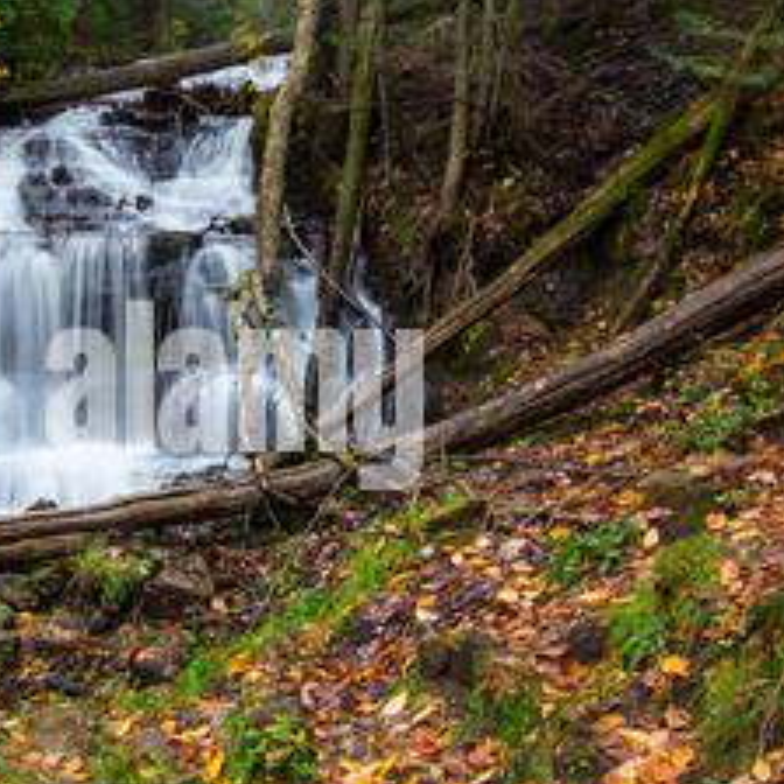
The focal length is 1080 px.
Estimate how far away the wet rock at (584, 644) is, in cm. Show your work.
Opposite edges: (587, 618), (587, 664)
Physical size ~ 20.4 cm
Size in pixels = 664 - 618 = 46 px
Depth = focal length * physical size / size in pixels = 1080 * 20.4 / 46 = 479.0 cm
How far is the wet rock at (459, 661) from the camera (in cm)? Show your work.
Opposite edges: (414, 661), (492, 661)
Physical size ~ 35.9 cm
Size in pixels = 492 - 414 = 78 px
Depth = focal length * physical size / size in pixels = 1080 * 35.9 / 78 = 497.1 cm
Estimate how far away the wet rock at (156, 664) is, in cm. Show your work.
Opposite edges: (127, 663), (185, 663)
Physical size ~ 35.7 cm
Size in pixels = 185 - 127 = 58 px
Depth = focal length * physical size / size in pixels = 1080 * 35.7 / 58 = 664.8 cm
